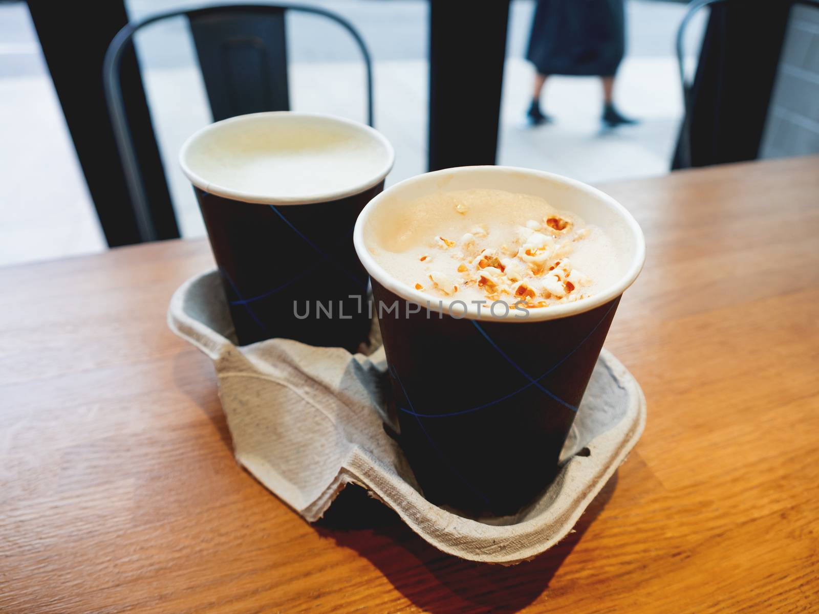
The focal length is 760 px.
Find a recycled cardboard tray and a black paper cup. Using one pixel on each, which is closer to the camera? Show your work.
Recycled cardboard tray: pixel (351, 441), depth ≈ 28.3 cm
Black paper cup: pixel (491, 360), depth ≈ 22.7 cm
Compare the depths: 22.7 < 28.3
Answer: black paper cup
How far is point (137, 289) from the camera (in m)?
0.401
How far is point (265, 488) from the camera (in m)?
0.296
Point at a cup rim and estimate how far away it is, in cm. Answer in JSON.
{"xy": [471, 308], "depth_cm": 21.5}
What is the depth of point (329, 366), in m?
0.301
